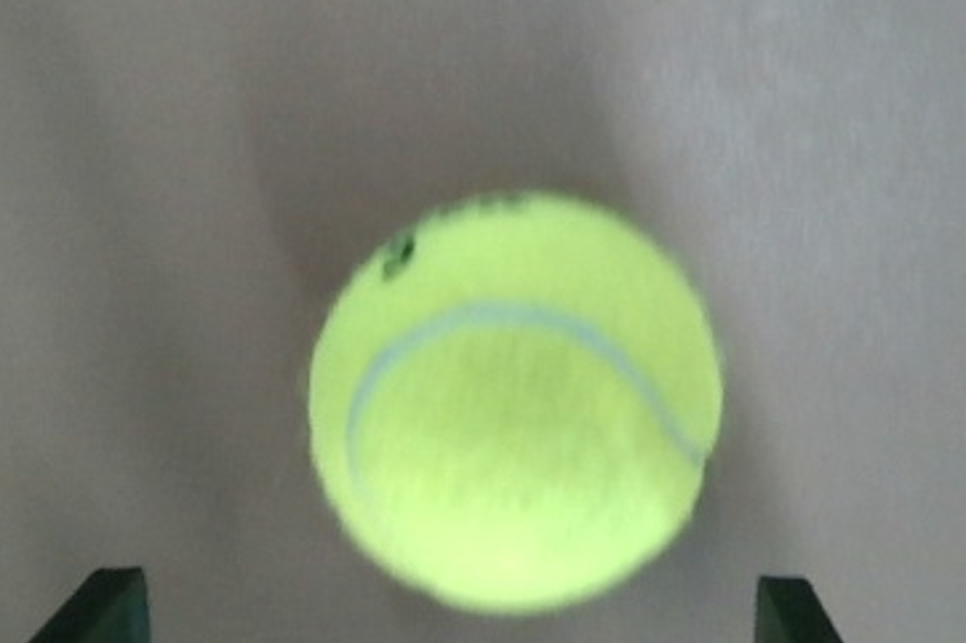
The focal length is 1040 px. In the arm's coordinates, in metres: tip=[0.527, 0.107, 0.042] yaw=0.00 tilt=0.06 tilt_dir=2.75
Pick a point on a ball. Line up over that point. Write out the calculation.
Ball: pixel (516, 396)
Where the gripper would land: (461, 601)
Offset right in the image ~ 0.010 m
Offset up in the image ~ 0.036 m
Image right, in the arm's axes = (cos(yaw), sin(yaw)) = (cos(0.00), sin(0.00)) = (1.000, 0.000)
Image up, in the arm's axes = (-sin(yaw), cos(yaw)) = (0.000, 1.000)
Move = offset right * image right + offset up * image up = 0.010 * (1.000, 0.000) + 0.036 * (0.000, 1.000) = (0.010, 0.036) m
New position = tip + move = (0.527, 0.107) + (0.010, 0.036) = (0.537, 0.143) m
Distance to move = sqrt(0.010**2 + 0.036**2) = 0.037 m
Lined up to begin with (within 0.02 m)? 0.037 >= 0.02, so no
